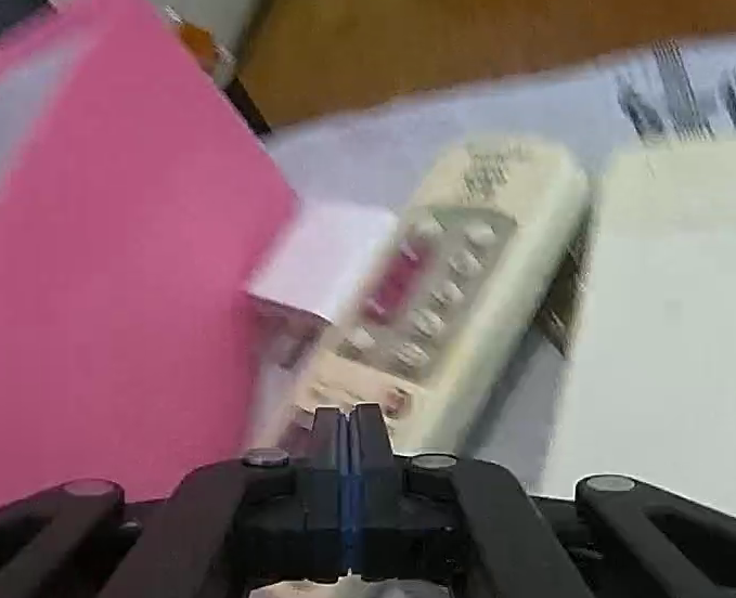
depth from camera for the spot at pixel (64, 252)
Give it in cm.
19.1 centimetres
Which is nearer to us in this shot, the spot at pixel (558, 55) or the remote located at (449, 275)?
The remote located at (449, 275)
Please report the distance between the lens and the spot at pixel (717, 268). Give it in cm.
17.1 centimetres
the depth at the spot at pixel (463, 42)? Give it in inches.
66.8 inches
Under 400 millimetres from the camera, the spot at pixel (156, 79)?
Yep
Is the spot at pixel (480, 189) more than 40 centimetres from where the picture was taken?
Nope
